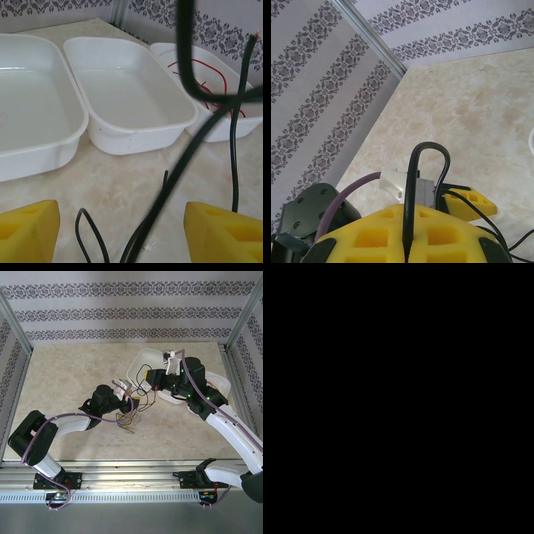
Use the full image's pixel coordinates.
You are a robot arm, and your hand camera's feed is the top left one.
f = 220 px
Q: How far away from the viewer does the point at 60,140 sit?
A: Somewhere near 21.0 centimeters.
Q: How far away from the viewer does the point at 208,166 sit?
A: Somewhere near 33.0 centimeters.
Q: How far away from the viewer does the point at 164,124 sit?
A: Somewhere near 37.0 centimeters.
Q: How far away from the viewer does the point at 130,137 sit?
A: Somewhere near 25.9 centimeters.
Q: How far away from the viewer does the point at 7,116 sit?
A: Somewhere near 29.6 centimeters.
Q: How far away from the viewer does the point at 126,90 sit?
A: Somewhere near 41.5 centimeters.
